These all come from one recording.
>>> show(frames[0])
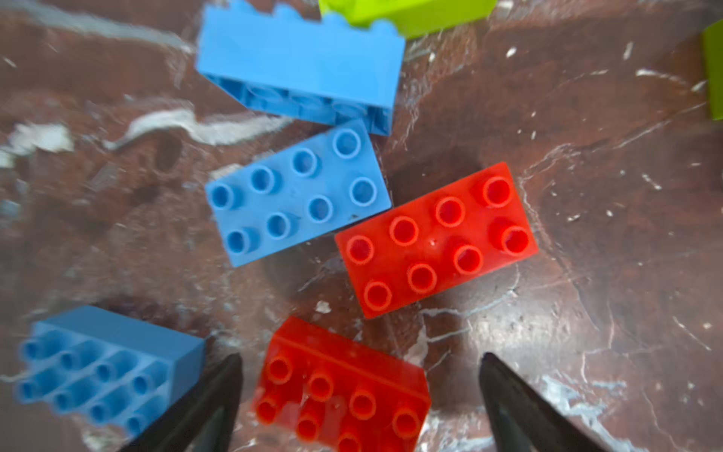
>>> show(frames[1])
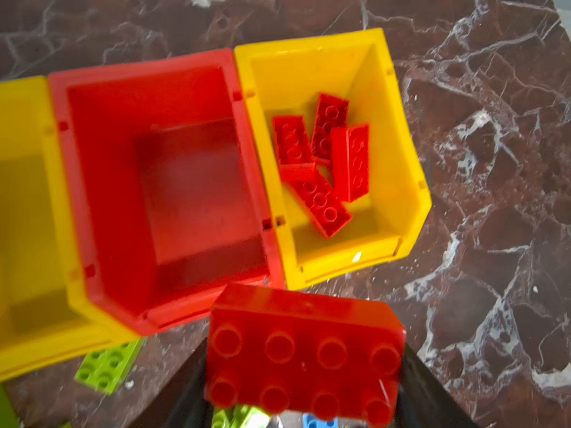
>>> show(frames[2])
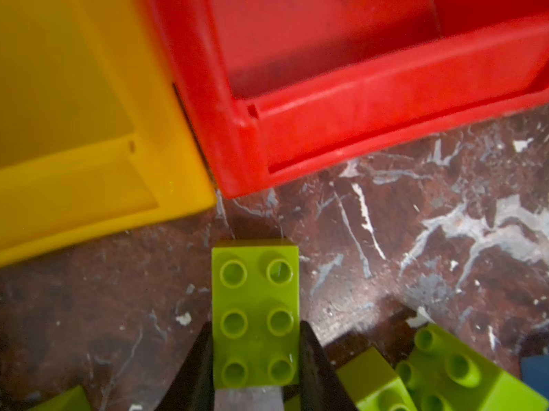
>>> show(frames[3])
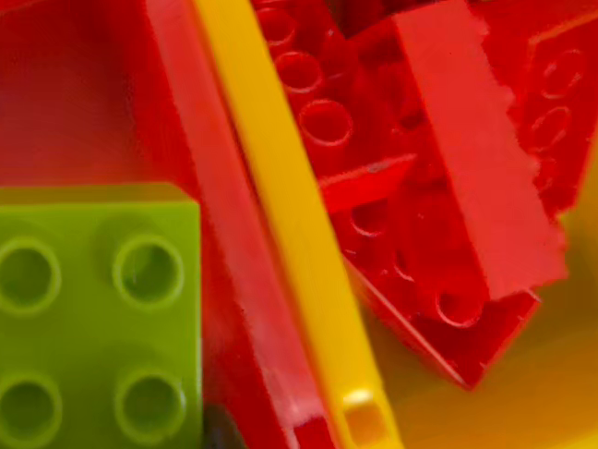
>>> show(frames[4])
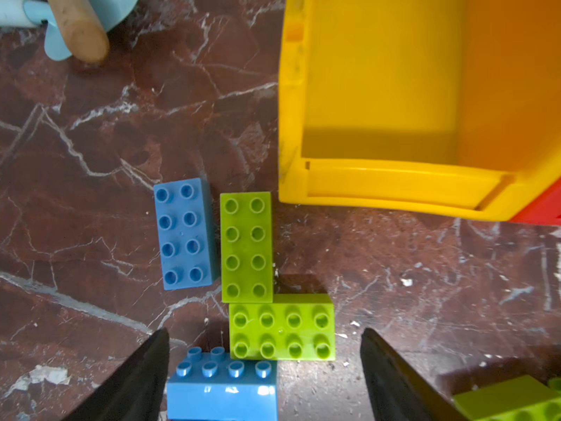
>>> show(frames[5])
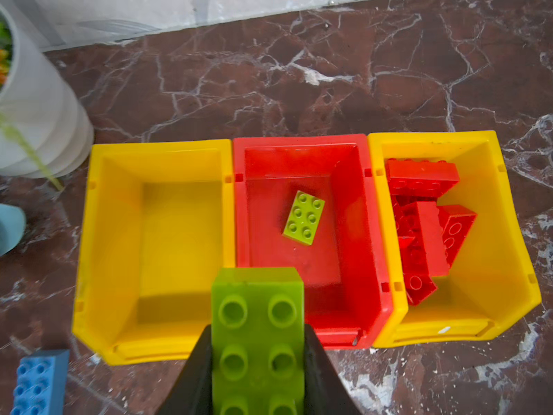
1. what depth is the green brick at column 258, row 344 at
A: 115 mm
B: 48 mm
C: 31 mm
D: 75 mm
D: 75 mm
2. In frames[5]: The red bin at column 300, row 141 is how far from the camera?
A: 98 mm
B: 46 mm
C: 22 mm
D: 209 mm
D: 209 mm
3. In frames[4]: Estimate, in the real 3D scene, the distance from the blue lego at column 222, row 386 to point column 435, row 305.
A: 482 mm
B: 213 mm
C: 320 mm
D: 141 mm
D: 141 mm
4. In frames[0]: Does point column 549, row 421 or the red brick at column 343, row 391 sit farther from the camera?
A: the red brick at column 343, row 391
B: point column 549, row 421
A: the red brick at column 343, row 391
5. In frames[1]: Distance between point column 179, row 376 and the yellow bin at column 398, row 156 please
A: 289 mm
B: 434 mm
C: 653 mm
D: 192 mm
D: 192 mm
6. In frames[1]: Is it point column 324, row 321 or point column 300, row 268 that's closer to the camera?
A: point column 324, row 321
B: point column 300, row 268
A: point column 324, row 321
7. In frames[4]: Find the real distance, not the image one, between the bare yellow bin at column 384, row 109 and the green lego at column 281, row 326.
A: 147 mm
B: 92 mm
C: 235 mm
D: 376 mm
A: 147 mm
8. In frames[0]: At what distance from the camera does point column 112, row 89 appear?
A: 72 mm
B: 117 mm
B: 117 mm
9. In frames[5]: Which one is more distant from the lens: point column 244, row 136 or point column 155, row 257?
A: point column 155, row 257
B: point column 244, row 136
B: point column 244, row 136
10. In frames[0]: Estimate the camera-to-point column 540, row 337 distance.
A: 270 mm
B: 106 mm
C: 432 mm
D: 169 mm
B: 106 mm
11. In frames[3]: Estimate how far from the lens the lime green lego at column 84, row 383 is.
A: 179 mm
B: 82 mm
B: 82 mm
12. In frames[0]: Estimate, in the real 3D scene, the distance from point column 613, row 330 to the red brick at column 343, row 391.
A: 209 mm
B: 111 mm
B: 111 mm
